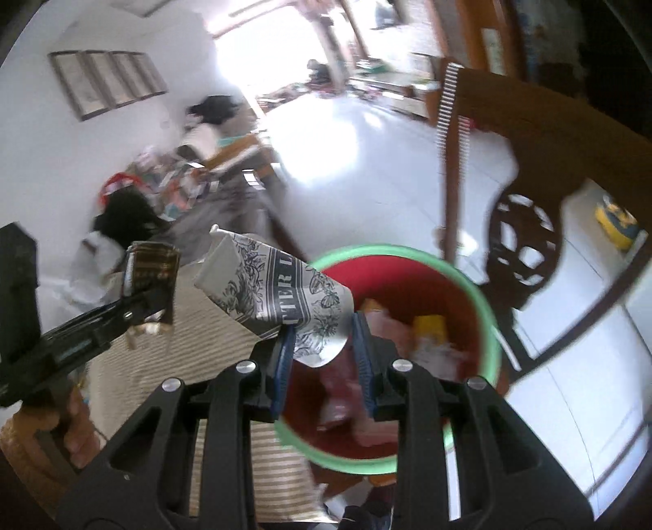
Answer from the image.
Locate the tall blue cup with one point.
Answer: Tall blue cup not found.
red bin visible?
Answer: Yes.
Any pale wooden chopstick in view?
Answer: No.
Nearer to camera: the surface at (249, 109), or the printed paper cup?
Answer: printed paper cup
